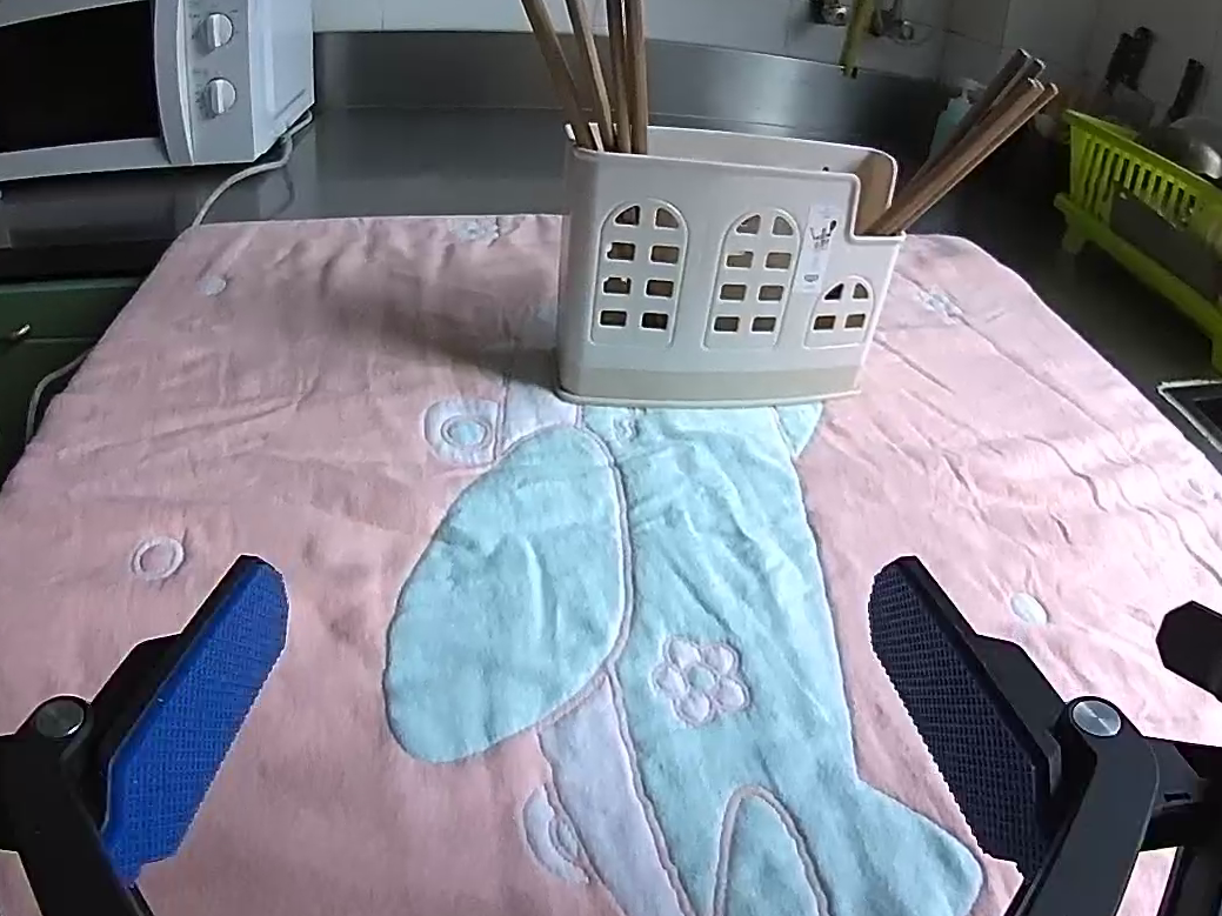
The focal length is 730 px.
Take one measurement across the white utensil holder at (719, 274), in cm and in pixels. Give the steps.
Real span ≈ 15.5 cm
Edge pixels: (723, 404), (736, 134)
Apparent span = √((736 - 723)² + (404 - 134)²) = 270 px
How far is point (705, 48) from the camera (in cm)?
108.4
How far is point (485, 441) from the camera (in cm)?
36.9
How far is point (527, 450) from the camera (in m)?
0.36
